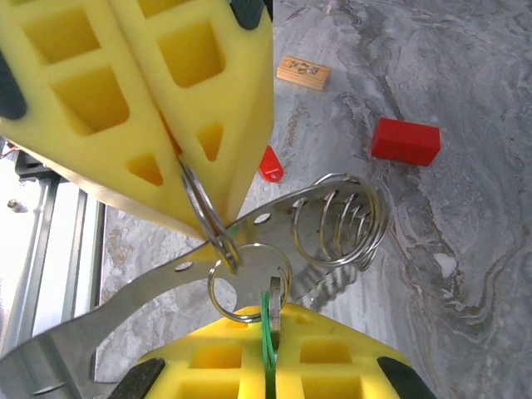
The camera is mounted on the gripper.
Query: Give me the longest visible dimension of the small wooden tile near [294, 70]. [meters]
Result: 0.062 meters.
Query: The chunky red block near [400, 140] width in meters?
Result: 0.039 meters.
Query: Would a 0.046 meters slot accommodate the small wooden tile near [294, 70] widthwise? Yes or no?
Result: Yes.
